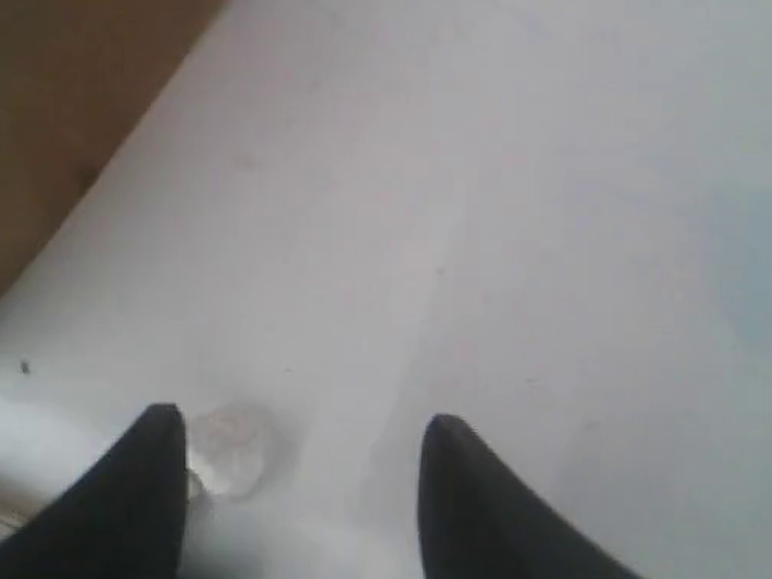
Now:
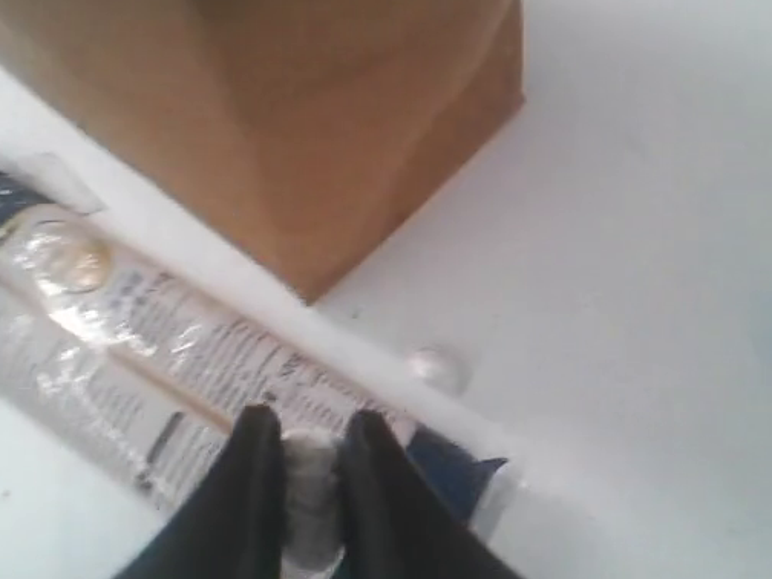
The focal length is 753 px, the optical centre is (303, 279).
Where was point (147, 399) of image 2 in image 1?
out of view
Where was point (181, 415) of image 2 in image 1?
out of view
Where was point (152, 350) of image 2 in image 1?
out of view
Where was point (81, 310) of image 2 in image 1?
out of view
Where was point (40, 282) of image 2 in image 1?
out of view
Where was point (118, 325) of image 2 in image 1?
out of view
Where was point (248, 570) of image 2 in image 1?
on the gripper
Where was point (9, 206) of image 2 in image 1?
out of view
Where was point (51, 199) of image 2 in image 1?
out of view
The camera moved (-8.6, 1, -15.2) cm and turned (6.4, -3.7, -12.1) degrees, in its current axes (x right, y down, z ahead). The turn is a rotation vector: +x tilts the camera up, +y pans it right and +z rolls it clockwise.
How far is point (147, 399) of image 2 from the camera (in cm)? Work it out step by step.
Match in image 1: out of view, so can't triangulate
Depth by eye ≈ 32.6 cm
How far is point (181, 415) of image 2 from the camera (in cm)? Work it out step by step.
Match in image 1: out of view, so can't triangulate
Depth by eye ≈ 32.3 cm
